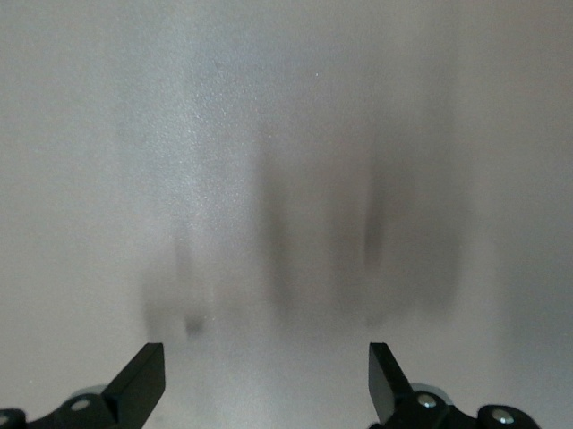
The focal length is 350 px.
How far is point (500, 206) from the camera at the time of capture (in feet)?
0.561

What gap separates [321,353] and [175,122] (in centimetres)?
13.7

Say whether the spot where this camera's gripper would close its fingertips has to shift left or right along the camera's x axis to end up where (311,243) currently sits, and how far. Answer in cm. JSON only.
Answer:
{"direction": "right", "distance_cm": 2.1}

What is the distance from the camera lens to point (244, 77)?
157 mm

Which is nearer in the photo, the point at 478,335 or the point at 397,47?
the point at 397,47

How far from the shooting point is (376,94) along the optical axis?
160mm

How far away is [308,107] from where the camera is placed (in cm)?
16.0

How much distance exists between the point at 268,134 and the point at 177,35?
0.193ft

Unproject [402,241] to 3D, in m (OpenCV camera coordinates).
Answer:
(0.056, 0.012, 0.173)

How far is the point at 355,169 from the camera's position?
166mm

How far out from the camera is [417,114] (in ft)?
0.531

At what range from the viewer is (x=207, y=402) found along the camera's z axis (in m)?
0.186

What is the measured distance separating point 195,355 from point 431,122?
0.544ft

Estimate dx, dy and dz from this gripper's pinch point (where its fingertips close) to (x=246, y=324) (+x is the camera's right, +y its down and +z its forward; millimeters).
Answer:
(-12, -7, 14)

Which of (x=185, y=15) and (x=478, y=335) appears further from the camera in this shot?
(x=478, y=335)

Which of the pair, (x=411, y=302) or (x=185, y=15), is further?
(x=411, y=302)

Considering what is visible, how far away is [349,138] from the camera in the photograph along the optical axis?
16.3cm

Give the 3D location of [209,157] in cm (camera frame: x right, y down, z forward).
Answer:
(-3.7, -2.9, 16.3)

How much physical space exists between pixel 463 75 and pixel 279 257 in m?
0.122

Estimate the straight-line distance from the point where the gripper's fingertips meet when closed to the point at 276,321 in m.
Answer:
0.018

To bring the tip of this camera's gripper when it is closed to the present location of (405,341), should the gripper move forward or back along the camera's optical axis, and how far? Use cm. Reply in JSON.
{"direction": "forward", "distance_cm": 1.9}

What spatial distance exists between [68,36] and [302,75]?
105 mm

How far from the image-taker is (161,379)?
148mm

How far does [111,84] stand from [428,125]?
0.147 meters

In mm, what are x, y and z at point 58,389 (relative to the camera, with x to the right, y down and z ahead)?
(-122, 91, 182)
